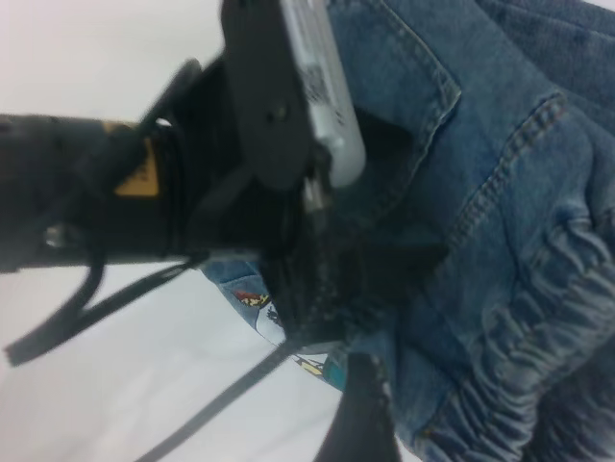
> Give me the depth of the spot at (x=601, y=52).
roughly 12.4 in
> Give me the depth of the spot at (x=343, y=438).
roughly 3.7 in
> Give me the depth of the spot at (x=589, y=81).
roughly 12.4 in
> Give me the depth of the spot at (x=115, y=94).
roughly 19.9 in
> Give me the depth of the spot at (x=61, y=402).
roughly 18.7 in
